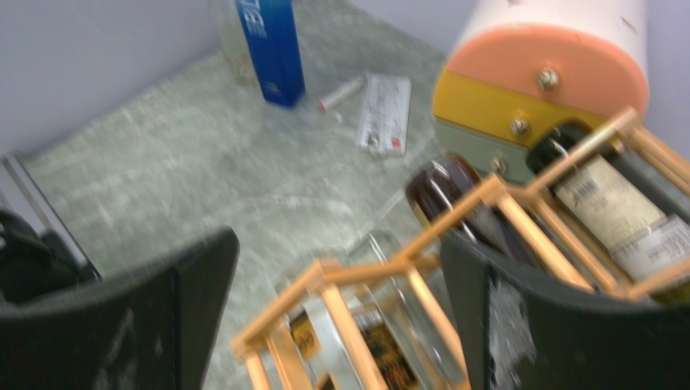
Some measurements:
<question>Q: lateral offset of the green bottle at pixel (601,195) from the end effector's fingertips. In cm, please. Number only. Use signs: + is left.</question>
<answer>-24.7</answer>
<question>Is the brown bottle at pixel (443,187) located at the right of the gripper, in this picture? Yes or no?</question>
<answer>Yes</answer>
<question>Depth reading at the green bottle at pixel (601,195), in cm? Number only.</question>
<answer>33.7</answer>
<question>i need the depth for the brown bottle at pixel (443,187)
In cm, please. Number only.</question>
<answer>33.2</answer>
